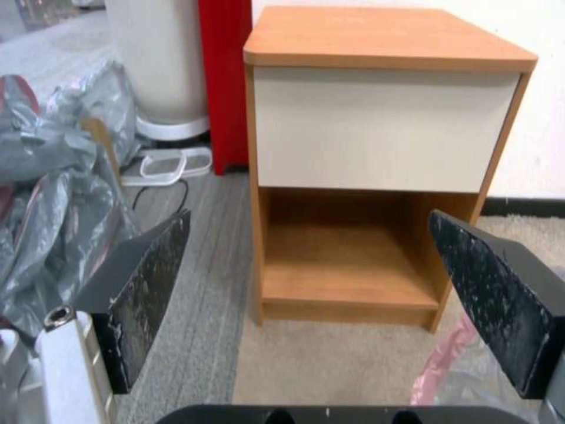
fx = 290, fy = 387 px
Pixel (109, 378) appears at a camera distance of 7.8 cm.
Relative to the camera, pixel (405, 302) sits at a depth of 59.1 cm.
Judging by eye, pixel (432, 140) is 42.5 cm from the camera.
In the comparison between pixel (500, 213) and pixel (27, 62), the closer to the camera is pixel (500, 213).
